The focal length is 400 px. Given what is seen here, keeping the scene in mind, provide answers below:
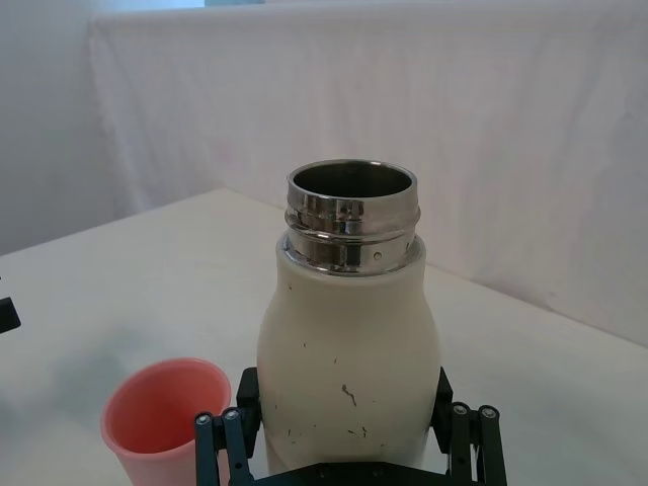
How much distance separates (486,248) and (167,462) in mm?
385

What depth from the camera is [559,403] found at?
32.5 centimetres

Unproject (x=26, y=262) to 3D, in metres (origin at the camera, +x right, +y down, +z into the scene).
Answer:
(-0.396, 0.018, 0.521)

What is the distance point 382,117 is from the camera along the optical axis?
480mm

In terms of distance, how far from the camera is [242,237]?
1.945ft

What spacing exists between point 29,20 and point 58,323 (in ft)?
2.21

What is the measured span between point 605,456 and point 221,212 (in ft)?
1.92

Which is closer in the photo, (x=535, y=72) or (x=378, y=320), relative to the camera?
(x=378, y=320)

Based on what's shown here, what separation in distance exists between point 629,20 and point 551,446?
32.8cm

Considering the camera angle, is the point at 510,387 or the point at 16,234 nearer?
the point at 510,387

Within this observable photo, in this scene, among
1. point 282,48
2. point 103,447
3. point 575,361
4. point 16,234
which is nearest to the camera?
point 103,447

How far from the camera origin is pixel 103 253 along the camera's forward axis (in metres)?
0.55

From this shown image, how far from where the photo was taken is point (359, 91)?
48.5 cm

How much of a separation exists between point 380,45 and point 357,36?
32mm

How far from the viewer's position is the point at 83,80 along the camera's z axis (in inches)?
33.49

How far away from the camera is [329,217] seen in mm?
112

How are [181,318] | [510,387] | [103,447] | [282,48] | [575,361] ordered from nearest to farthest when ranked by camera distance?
[103,447]
[510,387]
[575,361]
[181,318]
[282,48]

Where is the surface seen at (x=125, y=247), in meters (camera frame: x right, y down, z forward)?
(-0.286, -0.003, 0.561)

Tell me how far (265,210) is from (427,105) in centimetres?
34.1

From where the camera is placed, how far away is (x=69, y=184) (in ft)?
2.97

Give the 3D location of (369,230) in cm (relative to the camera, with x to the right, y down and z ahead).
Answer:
(1.2, -0.5, 11.2)

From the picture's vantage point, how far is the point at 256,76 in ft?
1.92
